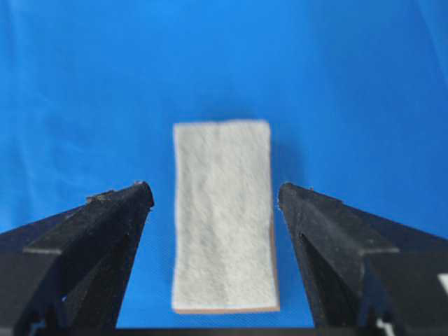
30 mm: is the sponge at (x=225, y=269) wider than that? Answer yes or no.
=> yes
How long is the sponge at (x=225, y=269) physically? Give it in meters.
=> Looks like 0.111 m.
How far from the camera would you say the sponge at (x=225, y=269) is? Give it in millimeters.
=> Around 251 mm.
